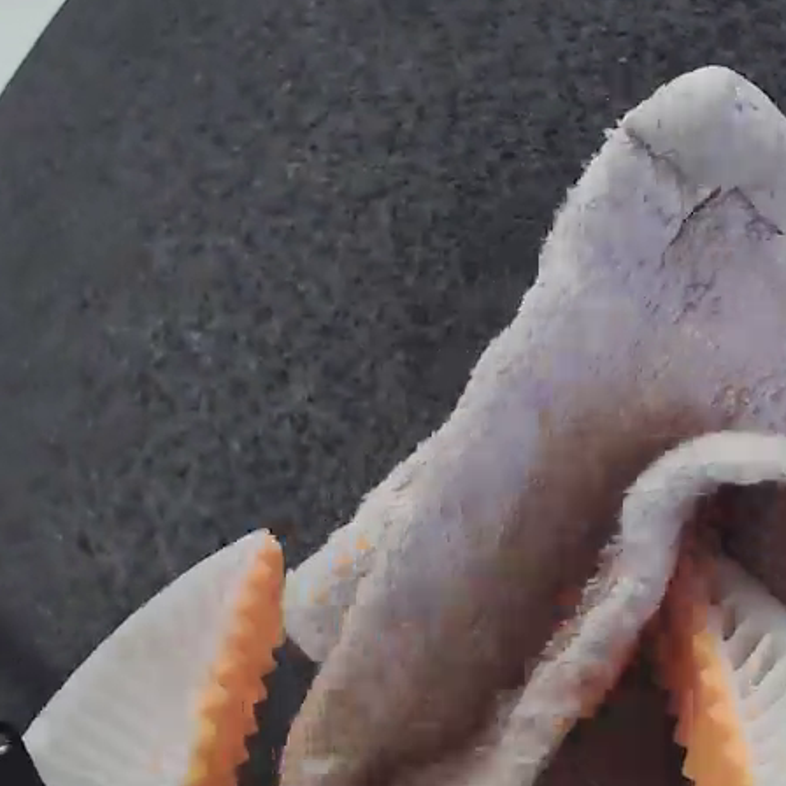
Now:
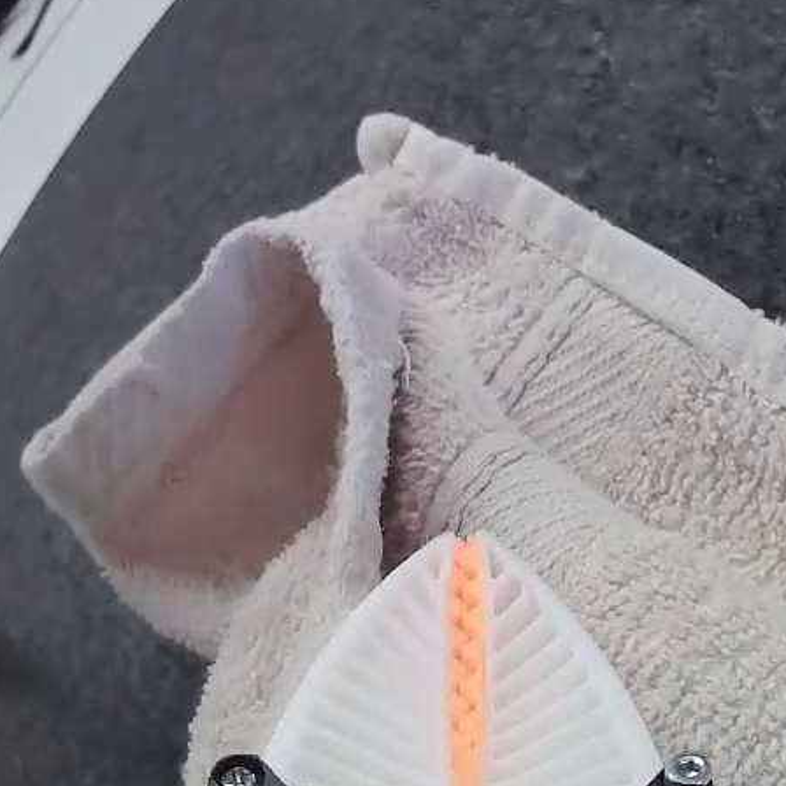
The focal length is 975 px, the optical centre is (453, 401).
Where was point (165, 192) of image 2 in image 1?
[209, 104]
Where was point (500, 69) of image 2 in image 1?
[724, 24]
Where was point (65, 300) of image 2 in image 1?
[70, 233]
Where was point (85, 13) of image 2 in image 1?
out of view
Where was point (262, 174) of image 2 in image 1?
[365, 102]
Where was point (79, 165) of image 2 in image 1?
[69, 53]
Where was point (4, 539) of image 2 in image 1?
[20, 542]
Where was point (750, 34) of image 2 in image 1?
out of view
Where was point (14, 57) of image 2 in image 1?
out of view
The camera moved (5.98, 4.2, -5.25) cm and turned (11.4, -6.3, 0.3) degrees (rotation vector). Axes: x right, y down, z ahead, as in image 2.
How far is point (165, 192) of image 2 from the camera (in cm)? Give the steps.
Same point in image 1: (209, 104)
Lens distortion: too large to triangulate
Depth ≈ 31.0 cm
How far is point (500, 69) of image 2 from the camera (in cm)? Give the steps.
Same point in image 1: (724, 24)
Lens distortion: too large to triangulate
Depth ≈ 22.6 cm
